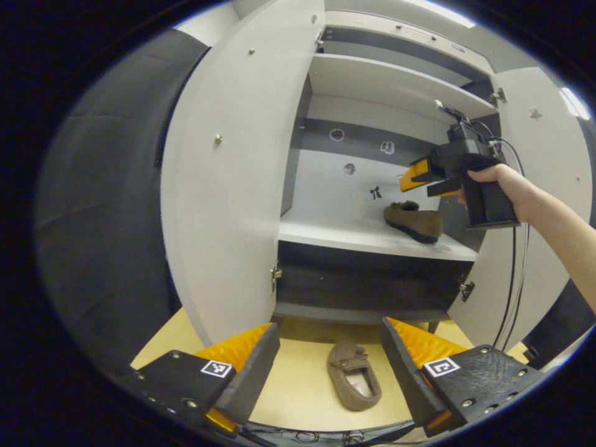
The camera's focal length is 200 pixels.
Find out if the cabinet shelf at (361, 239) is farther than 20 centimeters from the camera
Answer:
Yes
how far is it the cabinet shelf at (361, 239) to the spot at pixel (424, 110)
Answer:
53.6 centimeters
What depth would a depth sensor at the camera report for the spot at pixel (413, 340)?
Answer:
8.9 centimeters or so.
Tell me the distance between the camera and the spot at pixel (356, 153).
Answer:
That's 54.5 centimeters.
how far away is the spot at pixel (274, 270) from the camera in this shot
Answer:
36.6 centimeters or so.
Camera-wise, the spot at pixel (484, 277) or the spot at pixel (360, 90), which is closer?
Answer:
I'd say the spot at pixel (484, 277).
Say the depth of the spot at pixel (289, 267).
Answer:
Roughly 57.8 centimeters.
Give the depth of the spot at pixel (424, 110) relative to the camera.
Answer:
About 44.8 centimeters from the camera.
